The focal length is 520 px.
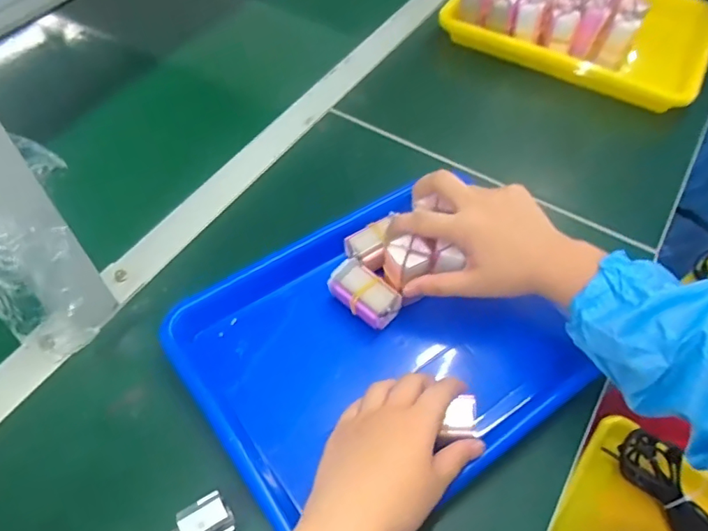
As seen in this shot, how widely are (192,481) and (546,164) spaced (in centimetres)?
61.1

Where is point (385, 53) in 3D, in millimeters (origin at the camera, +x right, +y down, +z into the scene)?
(39, -260, 670)

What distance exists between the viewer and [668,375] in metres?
0.35

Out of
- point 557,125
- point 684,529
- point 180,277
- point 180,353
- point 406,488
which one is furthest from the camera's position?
point 557,125

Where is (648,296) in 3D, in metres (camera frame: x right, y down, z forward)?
(0.202, 0.022, 0.351)

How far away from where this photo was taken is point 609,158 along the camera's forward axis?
0.70 metres

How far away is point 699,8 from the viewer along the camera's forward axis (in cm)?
71.7

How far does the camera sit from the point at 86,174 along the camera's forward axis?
0.58 meters

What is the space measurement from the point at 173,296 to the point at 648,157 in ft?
1.99

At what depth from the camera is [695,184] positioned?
2.807ft

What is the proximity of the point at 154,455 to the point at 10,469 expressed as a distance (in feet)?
0.33

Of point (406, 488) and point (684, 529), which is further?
point (684, 529)

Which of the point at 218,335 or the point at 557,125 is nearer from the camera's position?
the point at 218,335

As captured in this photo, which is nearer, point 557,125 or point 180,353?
point 180,353

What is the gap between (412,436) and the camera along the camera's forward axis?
1.058 ft

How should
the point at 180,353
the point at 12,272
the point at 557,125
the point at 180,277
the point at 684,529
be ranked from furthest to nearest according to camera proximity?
the point at 557,125, the point at 684,529, the point at 180,277, the point at 180,353, the point at 12,272

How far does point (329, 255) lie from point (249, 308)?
0.294ft

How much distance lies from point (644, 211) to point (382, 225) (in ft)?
1.42

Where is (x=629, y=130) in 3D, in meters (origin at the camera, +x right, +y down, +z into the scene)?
(0.356, -0.172, 0.682)

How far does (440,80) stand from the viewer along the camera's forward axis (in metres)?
0.70

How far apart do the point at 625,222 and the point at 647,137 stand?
114 mm

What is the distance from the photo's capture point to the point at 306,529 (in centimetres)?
27.3

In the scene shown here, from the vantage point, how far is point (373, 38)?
70.1cm
